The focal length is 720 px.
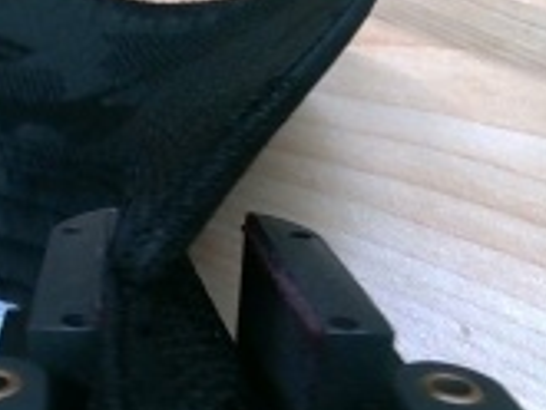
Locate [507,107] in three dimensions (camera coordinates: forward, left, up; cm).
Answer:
(18.5, -5.3, 2.3)

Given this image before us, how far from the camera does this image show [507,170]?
0.175 meters

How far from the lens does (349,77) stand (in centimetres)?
18.9

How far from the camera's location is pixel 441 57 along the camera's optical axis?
0.635ft

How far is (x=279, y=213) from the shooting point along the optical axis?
0.545 ft

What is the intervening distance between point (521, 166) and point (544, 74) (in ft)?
0.096

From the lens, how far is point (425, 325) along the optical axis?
153 mm

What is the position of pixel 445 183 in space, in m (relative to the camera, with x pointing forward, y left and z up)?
(0.172, -0.037, 0.004)

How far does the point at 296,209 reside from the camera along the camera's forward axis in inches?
6.57

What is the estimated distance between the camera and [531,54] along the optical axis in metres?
0.195

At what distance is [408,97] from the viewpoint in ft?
0.610

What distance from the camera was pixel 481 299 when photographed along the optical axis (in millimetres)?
157

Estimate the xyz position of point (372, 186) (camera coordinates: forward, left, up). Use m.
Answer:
(0.171, -0.021, 0.004)
